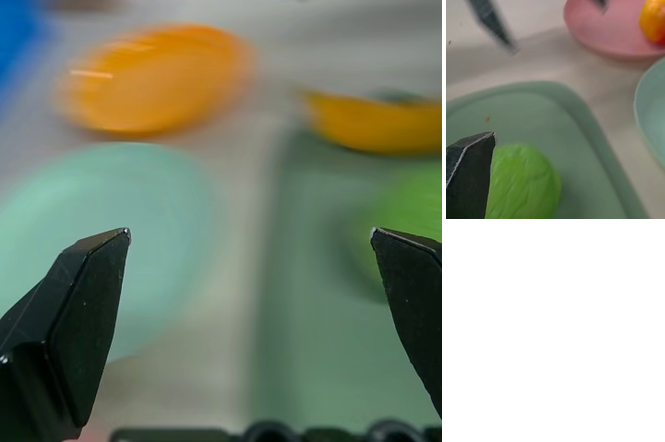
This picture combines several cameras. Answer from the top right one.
> What's the z-distance of the point at (x=447, y=166) from the camera (mm)?
69 millimeters
> Depth-wise, the point at (x=502, y=30) or the point at (x=620, y=72): which comes first?
the point at (x=502, y=30)
> is the point at (x=541, y=136) nearer to camera compared to the point at (x=535, y=196)
no
> I want to know how far the point at (x=502, y=30) is from the point at (x=520, y=211). Measure in mm.
157 millimeters
> What's the distance to the point at (x=520, y=211) from the camera position (mm)?
178 millimeters
> Find the depth of the point at (x=511, y=100). Measure in mm.
304 millimeters
